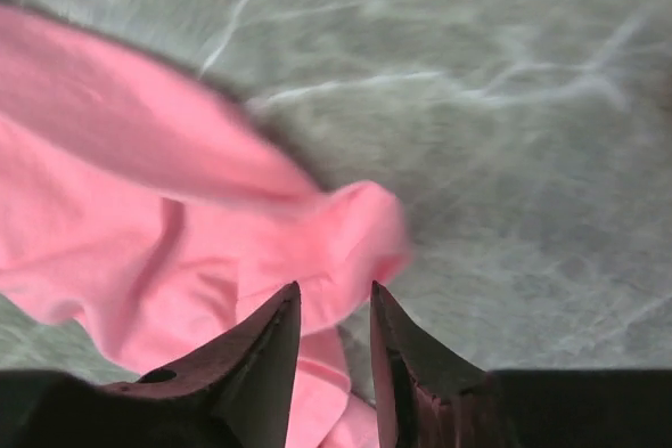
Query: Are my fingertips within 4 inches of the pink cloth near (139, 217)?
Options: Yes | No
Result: No
